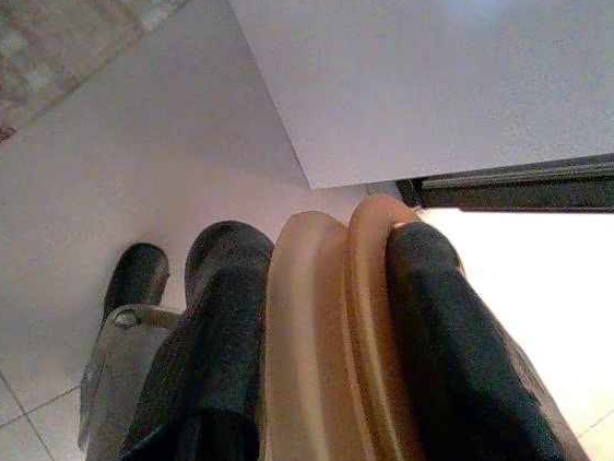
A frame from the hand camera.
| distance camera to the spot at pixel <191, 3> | 59.3cm. |
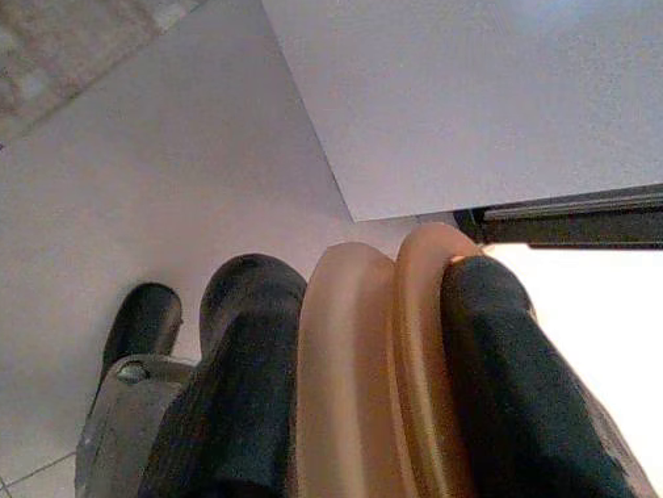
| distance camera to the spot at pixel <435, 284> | 8.7cm. |
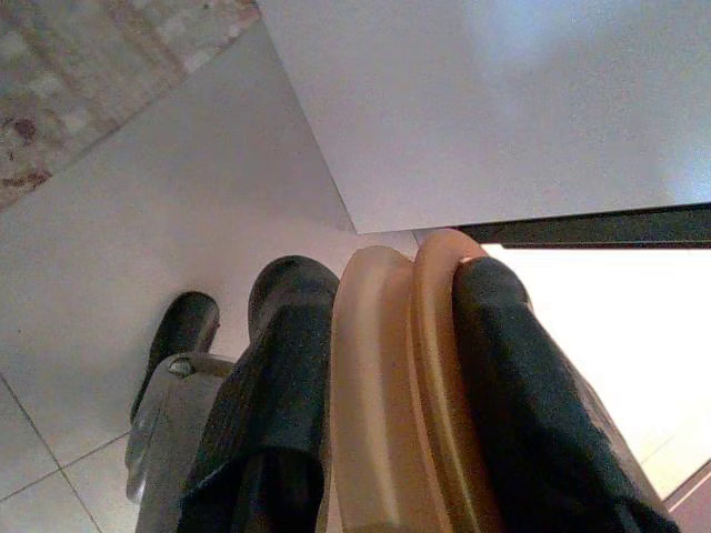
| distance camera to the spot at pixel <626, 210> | 24.9cm. |
